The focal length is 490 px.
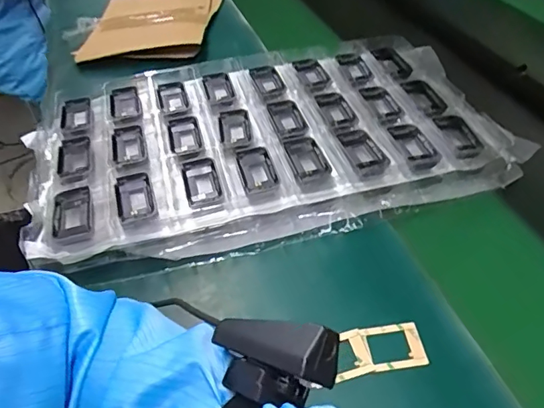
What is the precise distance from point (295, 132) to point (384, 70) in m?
0.187

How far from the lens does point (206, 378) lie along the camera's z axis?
26.4 centimetres

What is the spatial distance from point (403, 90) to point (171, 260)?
0.361m

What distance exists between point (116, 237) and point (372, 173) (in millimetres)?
264

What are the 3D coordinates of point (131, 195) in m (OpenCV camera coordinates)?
(-0.145, -0.008, 0.510)

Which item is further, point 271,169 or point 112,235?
point 271,169

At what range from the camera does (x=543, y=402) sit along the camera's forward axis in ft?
2.249

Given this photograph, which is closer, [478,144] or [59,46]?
[478,144]

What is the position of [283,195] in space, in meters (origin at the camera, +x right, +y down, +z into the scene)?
(0.012, -0.008, 0.494)

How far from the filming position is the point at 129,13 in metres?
0.886

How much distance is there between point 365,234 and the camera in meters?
0.492

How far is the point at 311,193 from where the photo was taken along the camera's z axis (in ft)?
1.631

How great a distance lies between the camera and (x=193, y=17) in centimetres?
87.2

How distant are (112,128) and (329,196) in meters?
0.282

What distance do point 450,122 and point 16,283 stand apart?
475mm

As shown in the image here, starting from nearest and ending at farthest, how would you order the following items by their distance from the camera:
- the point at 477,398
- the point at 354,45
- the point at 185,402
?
the point at 185,402, the point at 477,398, the point at 354,45

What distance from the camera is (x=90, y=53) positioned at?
2.785ft

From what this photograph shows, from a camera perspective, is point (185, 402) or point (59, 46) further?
point (59, 46)

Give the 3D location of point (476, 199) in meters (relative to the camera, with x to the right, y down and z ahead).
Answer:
(0.237, -0.005, 0.557)

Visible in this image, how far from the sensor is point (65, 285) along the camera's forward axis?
331 millimetres

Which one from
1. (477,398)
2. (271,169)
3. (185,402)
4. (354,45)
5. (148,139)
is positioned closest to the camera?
(185,402)

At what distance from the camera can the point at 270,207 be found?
0.492m

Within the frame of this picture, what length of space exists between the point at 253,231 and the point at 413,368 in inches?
7.73
